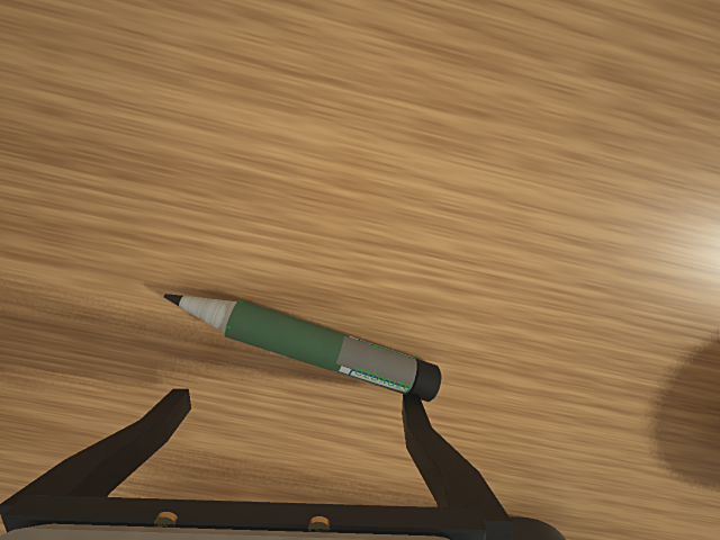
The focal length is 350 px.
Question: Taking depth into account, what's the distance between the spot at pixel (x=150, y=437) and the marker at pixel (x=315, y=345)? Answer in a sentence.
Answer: The 3D distance between the spot at pixel (x=150, y=437) and the marker at pixel (x=315, y=345) comes to 6.0 cm.

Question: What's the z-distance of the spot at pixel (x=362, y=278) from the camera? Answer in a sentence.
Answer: The spot at pixel (x=362, y=278) lies at roughly 13.6 cm from the camera.

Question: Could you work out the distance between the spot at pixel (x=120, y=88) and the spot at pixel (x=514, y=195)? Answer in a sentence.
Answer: The direct distance between the spot at pixel (x=120, y=88) and the spot at pixel (x=514, y=195) works out to 14.0 cm.

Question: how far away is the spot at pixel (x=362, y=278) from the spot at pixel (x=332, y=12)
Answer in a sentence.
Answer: distance from the spot at pixel (x=332, y=12) to the spot at pixel (x=362, y=278) is roughly 8.9 cm

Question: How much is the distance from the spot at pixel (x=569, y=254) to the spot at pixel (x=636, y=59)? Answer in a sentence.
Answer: The vector from the spot at pixel (x=569, y=254) to the spot at pixel (x=636, y=59) has a length of 6.7 cm.

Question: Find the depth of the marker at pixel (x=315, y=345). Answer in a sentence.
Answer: In camera coordinates, the marker at pixel (x=315, y=345) has a depth of 12.8 cm.

